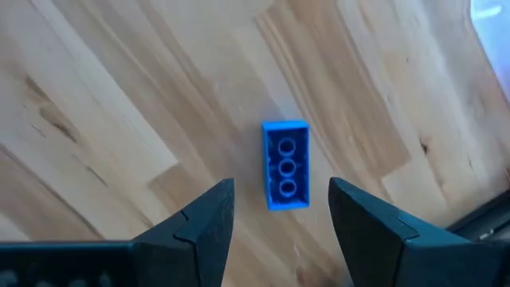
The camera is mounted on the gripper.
> What is the remaining forward travel for the fingers to reach the blue block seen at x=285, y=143?
Looks like 8.5 cm.
